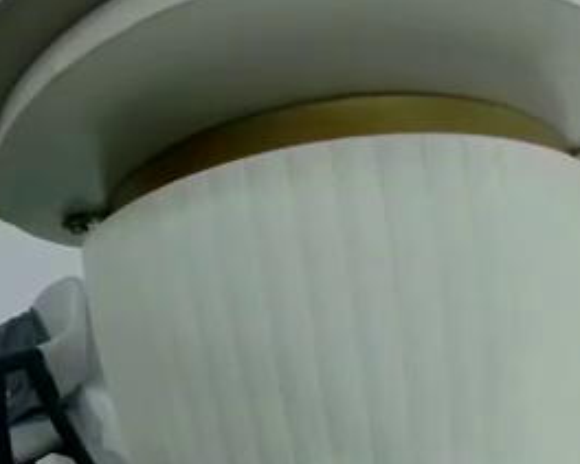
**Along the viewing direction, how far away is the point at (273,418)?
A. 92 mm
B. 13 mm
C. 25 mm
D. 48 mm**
A.

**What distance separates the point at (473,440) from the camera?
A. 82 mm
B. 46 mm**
A.

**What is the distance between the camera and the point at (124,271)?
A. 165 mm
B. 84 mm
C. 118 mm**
C.

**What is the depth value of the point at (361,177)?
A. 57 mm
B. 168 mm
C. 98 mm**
C.

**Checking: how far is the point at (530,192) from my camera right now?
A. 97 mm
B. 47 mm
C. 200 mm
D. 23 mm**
A.

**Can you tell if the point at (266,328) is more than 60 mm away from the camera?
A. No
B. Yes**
B.

